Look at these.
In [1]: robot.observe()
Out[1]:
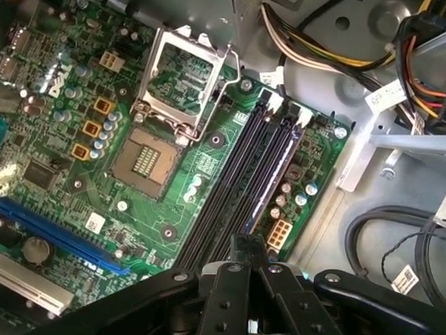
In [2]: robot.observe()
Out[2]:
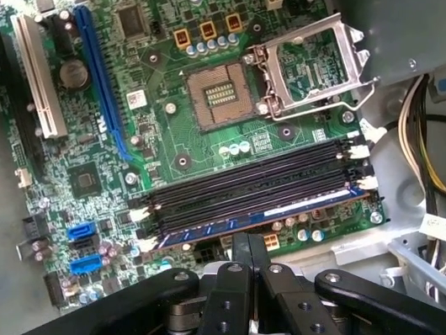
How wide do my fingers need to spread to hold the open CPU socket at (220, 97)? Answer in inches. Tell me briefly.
My estimate is 1.6 inches.
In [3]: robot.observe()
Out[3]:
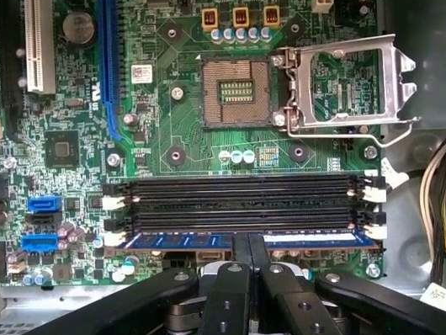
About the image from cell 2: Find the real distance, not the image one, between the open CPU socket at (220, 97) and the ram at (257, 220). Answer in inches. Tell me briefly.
Just about 3.4 inches.
